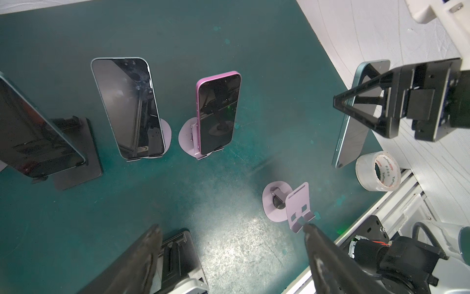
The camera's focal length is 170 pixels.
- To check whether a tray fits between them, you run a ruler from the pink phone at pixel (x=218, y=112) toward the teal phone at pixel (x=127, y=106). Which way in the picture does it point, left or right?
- Left.
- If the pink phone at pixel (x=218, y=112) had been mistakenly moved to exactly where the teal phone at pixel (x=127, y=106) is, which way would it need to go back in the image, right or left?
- Right.
